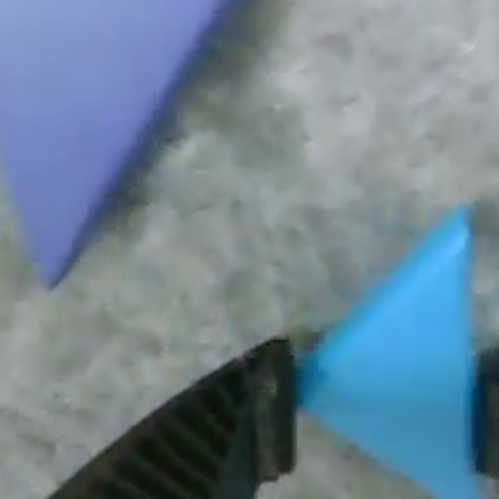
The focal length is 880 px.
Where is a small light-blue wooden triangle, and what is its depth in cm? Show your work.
Pixel: (410, 348)
Edge pixels: (299, 367), (474, 362)
Apparent size = √((474 - 299)² + (367 - 362)²) = 175 px
Real size ≈ 2.3 cm
Distance from the camera = focal length · real size / apparent size = 880 · 2.3 / 175 = 11.6 cm
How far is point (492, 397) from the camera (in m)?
0.111
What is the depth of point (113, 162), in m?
0.105
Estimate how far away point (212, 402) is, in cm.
11.0
